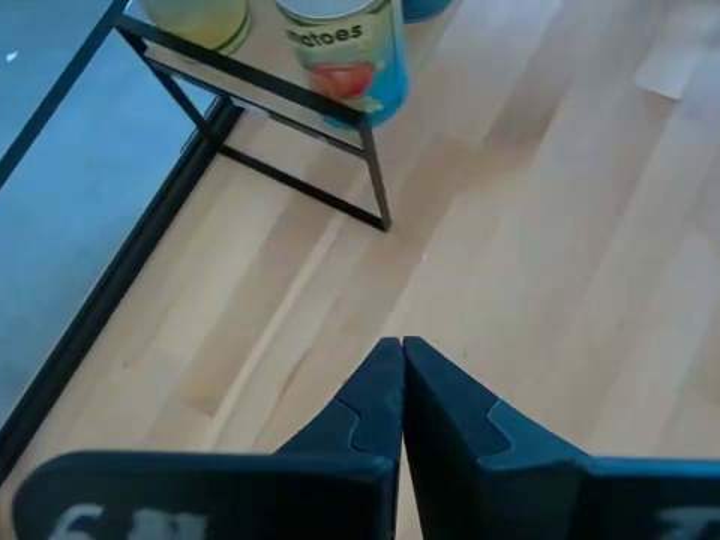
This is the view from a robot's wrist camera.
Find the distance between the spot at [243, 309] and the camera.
18.0 in
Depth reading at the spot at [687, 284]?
16.1 in
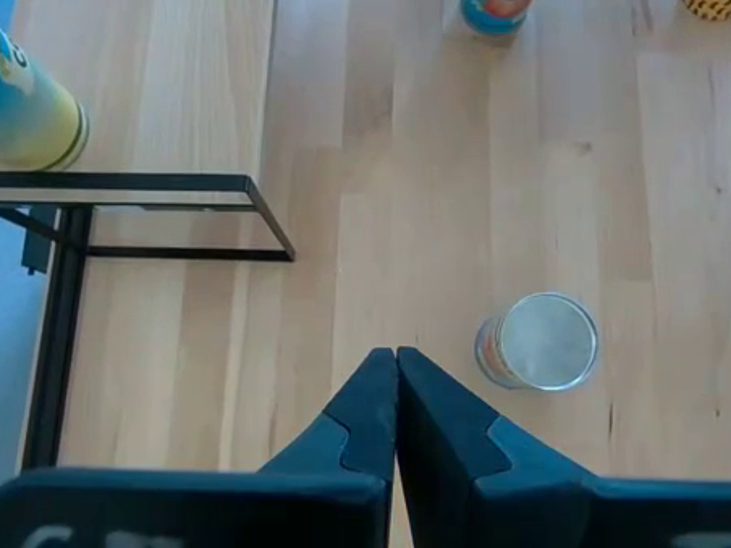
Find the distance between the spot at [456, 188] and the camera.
19.5 in
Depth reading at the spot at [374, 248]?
19.1 in
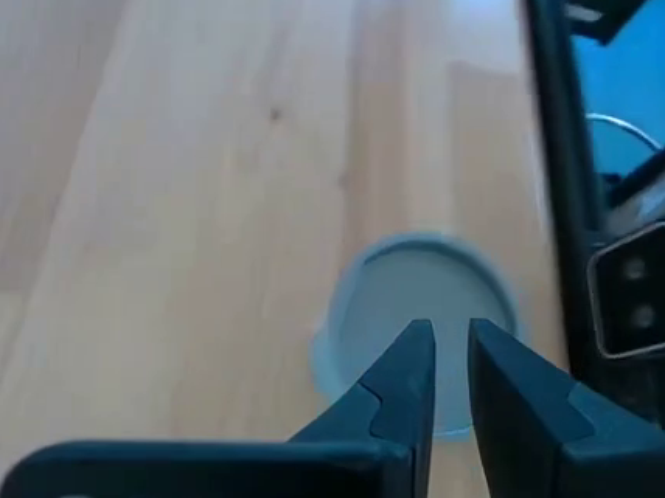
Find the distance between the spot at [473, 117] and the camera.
9.4 in
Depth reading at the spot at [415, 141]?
8.8 in
